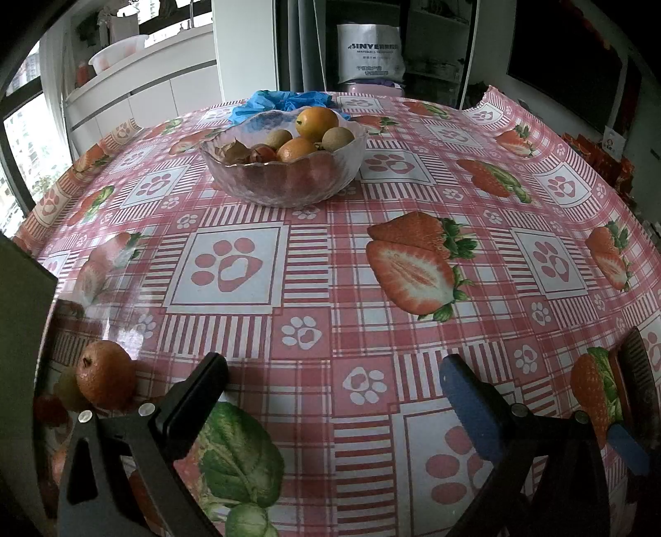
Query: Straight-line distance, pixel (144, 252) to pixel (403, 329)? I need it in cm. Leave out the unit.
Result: 19.3
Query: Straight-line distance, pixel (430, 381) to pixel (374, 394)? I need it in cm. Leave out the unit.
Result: 2.8
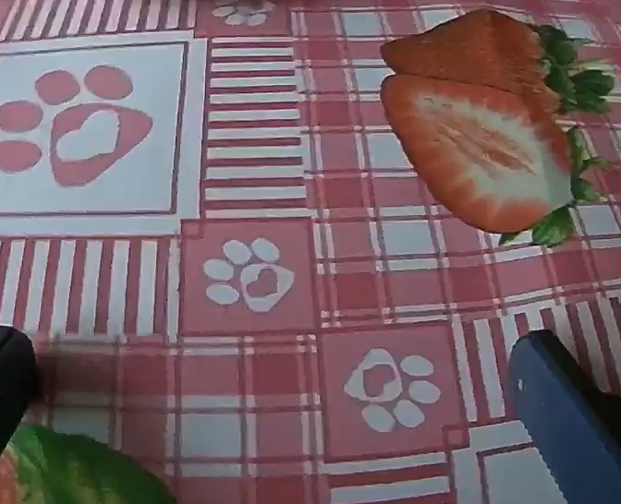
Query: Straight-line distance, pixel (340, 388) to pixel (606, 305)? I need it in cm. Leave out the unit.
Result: 7.0
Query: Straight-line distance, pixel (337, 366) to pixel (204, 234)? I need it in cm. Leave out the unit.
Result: 4.4
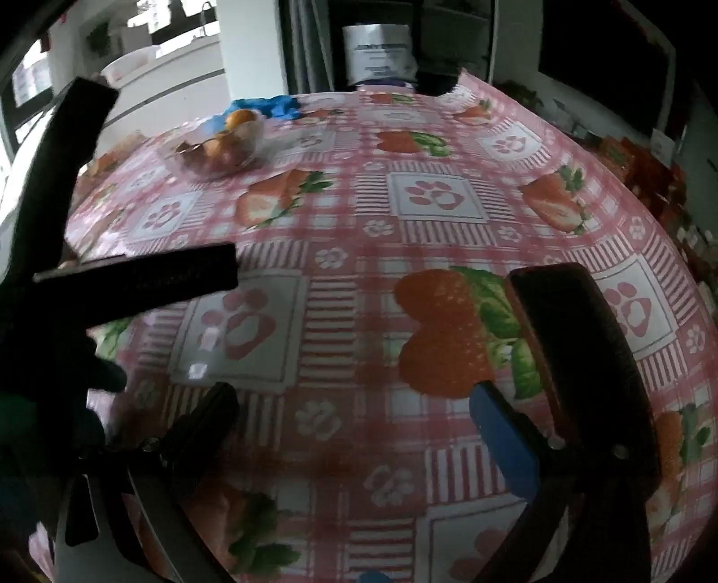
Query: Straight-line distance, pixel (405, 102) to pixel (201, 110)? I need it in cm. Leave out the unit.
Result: 126.5
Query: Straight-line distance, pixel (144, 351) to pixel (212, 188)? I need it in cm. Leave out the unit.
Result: 18.3
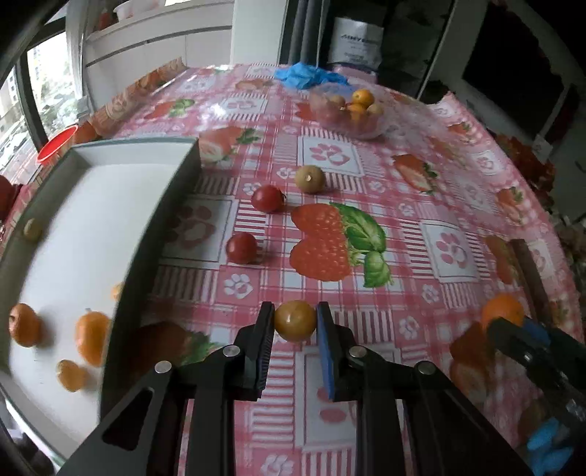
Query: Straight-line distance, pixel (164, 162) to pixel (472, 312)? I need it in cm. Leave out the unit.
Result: 35.0
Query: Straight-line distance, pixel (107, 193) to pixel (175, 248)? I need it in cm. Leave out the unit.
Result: 12.1
